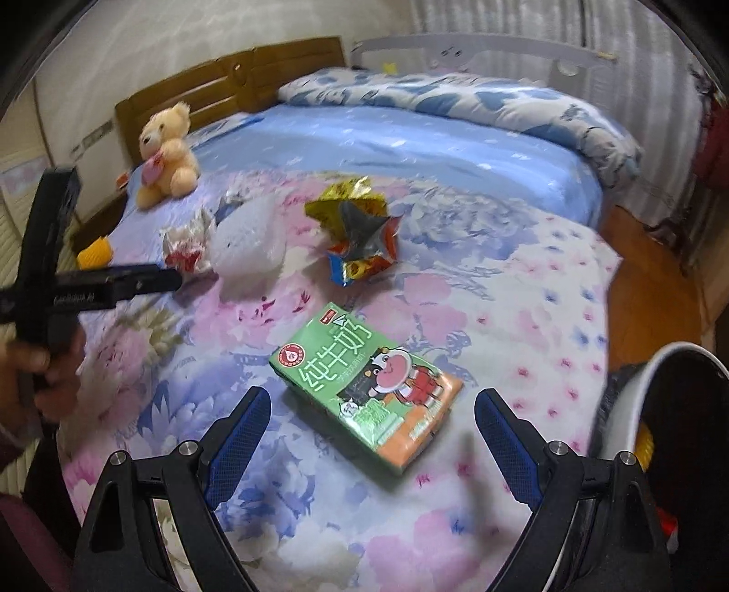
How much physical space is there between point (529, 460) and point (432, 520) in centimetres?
6.7

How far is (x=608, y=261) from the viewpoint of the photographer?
8.36 inches

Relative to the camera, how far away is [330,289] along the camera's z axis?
208mm

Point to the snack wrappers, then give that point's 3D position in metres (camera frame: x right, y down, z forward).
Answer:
(360, 228), at (-0.007, -0.059, 0.190)

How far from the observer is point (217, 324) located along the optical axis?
7.84 inches

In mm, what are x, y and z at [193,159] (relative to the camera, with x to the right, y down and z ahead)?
(-384, -333, 452)

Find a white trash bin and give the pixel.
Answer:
[655,396]

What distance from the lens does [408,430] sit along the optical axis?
0.107 m

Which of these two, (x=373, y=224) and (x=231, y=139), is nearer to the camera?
(x=373, y=224)

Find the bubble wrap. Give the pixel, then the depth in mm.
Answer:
[248,244], 193 mm

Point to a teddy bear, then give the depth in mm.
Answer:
(164, 155), 374 mm

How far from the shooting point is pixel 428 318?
0.591 ft

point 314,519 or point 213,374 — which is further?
point 213,374

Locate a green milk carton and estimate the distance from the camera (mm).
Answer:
(364, 383), 125 mm

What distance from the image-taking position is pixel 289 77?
146.1 centimetres

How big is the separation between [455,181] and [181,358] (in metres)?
0.386

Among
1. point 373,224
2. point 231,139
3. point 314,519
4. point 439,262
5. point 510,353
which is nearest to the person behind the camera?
point 314,519

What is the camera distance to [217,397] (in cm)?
15.9

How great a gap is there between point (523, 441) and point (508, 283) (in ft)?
0.465

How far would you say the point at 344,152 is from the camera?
1.845ft

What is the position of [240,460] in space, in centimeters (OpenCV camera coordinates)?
(-4.6, 5.3, 8.3)

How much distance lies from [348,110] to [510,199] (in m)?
1.030
